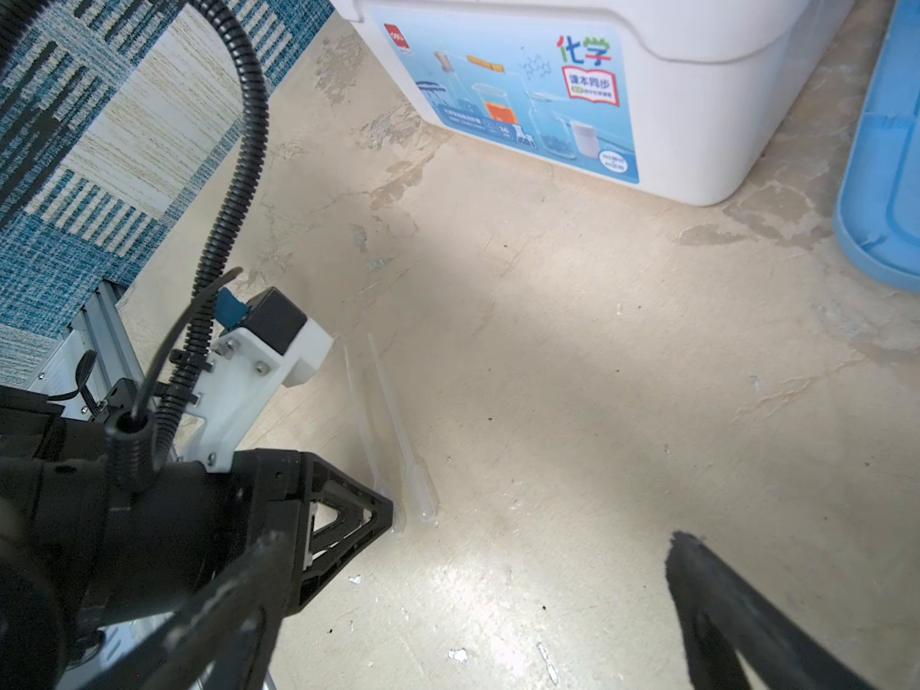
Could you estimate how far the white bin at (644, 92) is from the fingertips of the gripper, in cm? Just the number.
18.6

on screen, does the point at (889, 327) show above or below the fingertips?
above

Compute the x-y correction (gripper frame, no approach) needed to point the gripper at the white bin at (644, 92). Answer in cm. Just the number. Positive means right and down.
[7.5, -10.2]

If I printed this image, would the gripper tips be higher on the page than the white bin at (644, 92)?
no

